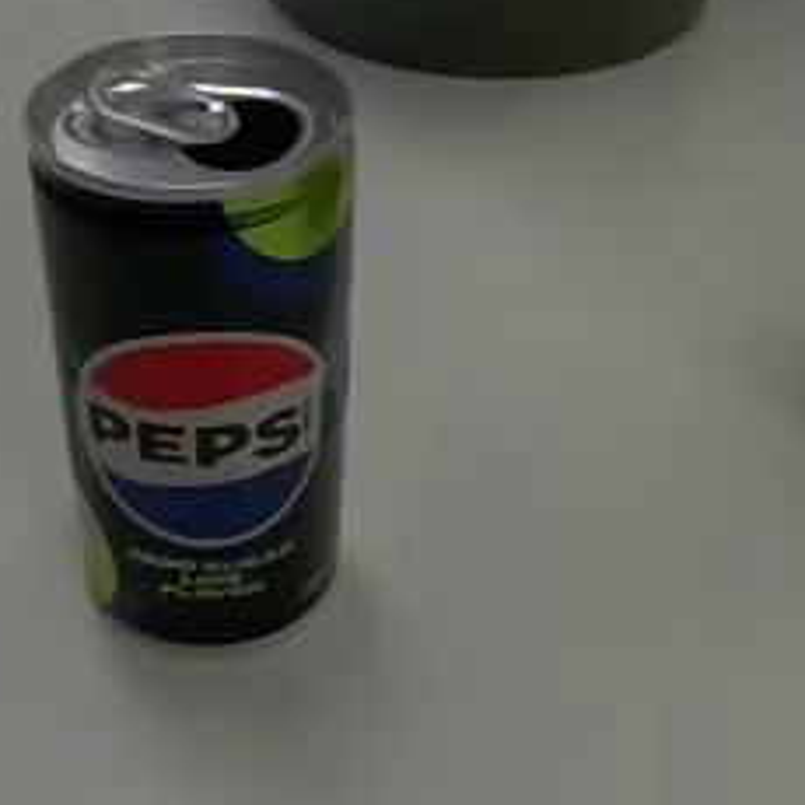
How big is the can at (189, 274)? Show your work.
Actual span: about 11.1 cm
Opposite edges: (189, 36), (189, 642)
Apparent span = 642 - 36 = 606 px
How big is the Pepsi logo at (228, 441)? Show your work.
Actual span: about 4.0 cm
Opposite edges: (85, 441), (316, 441)
Apparent span = 316 - 85 = 231 px
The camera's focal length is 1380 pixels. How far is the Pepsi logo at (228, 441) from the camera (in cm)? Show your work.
Depth = focal length * actual span / apparent span = 1380 * 4.0 / 231 = 23.9 cm
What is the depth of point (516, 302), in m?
0.35
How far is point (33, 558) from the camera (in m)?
0.29
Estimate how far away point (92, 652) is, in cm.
26.8
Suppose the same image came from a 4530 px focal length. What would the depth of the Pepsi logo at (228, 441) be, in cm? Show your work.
Depth = focal length * actual span / apparent span = 4530 * 4.0 / 231 = 78.4 cm
